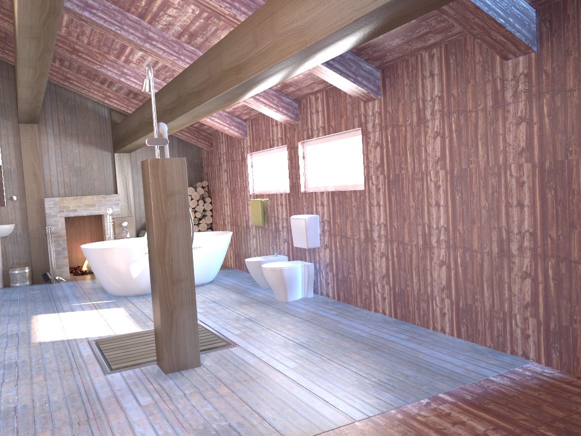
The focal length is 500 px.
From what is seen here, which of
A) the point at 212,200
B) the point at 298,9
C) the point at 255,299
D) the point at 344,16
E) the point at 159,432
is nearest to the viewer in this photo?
the point at 344,16

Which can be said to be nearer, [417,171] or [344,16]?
[344,16]

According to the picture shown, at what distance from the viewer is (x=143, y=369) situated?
359 centimetres

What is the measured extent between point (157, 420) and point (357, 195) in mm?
2849

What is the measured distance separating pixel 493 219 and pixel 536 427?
1.45m

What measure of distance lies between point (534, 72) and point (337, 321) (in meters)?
2.56

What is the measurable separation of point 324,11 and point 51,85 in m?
6.81

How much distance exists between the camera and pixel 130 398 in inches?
121

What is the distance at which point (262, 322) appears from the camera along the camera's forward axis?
4667 millimetres

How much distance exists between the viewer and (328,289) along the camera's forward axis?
18.0ft

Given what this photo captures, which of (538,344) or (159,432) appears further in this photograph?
(538,344)

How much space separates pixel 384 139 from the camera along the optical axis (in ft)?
14.5

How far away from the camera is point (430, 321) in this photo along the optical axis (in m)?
4.10

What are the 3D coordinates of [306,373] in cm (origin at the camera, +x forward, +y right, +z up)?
(332, 10, -102)

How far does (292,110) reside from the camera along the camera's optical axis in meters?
5.75

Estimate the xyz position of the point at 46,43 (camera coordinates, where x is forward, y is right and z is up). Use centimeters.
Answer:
(391, -190, 136)

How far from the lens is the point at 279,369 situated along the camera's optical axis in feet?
11.2

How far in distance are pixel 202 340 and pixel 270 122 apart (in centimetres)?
323

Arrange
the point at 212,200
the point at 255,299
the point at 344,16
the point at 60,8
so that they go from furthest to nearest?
the point at 212,200, the point at 255,299, the point at 60,8, the point at 344,16

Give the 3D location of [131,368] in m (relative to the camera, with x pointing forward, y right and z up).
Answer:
(3.60, -1.13, -1.08)

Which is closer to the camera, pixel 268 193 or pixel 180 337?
pixel 180 337

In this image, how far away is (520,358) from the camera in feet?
11.0

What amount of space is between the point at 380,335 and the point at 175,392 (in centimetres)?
171
